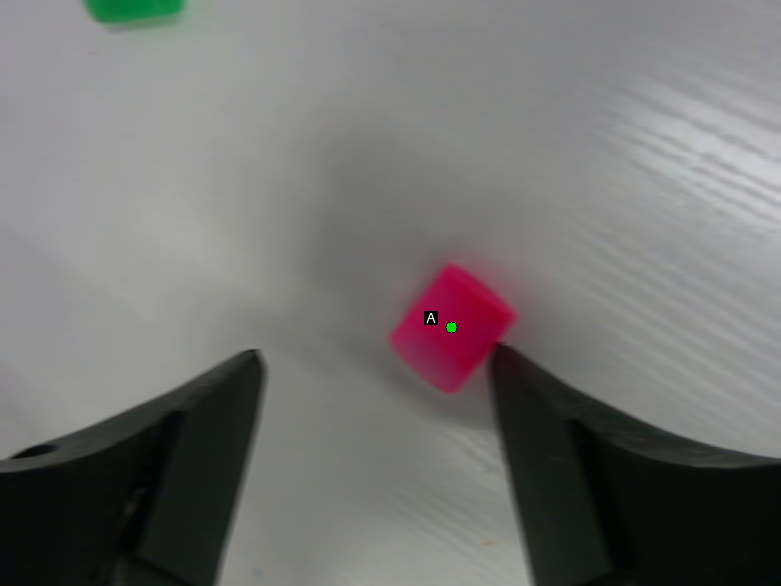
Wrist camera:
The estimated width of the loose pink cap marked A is 3.4cm.
